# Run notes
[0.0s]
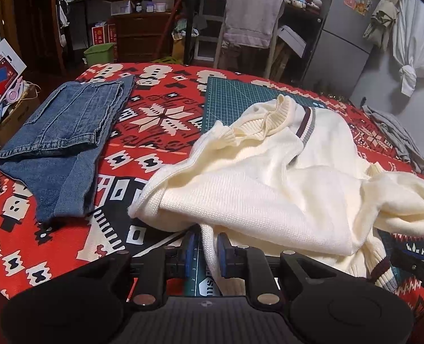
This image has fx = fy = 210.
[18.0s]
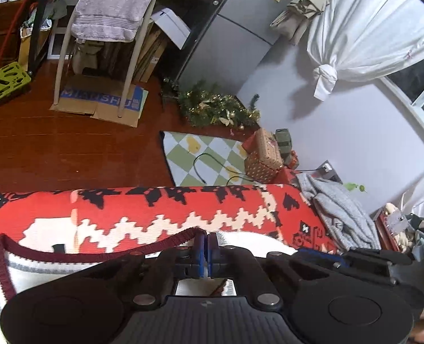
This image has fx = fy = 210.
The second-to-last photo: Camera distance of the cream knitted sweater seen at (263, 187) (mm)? Approximately 178 millimetres.
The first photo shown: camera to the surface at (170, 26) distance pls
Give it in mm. Approximately 1339 millimetres.
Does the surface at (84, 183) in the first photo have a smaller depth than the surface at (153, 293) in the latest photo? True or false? False.
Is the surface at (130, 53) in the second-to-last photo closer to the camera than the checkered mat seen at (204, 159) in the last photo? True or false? False.
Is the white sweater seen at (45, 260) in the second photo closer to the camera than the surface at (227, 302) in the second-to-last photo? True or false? False.
